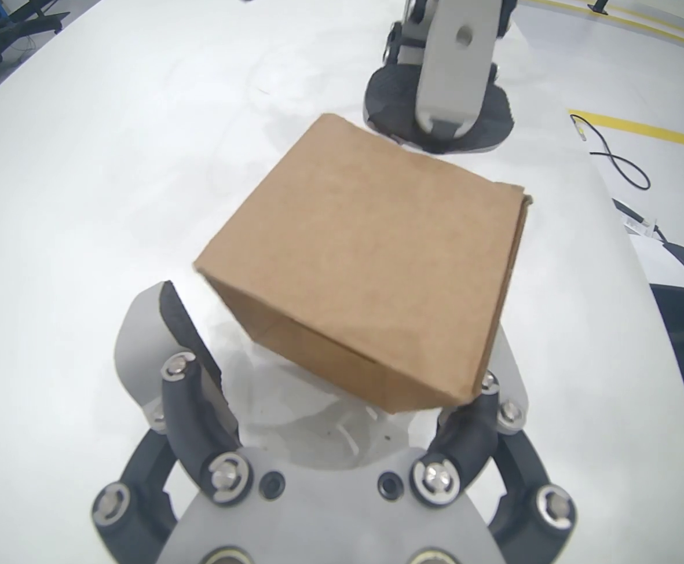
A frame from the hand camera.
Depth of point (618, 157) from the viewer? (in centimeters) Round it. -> I'd estimate 116 centimeters.
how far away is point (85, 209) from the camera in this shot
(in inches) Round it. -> I'd estimate 7 inches.
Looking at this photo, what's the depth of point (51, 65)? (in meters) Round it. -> Roughly 0.26 meters from the viewpoint.
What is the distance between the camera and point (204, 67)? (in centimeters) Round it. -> Approximately 26 centimeters.
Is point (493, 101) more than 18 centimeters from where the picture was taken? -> no
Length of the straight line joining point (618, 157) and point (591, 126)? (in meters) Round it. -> Looks like 0.21 meters.
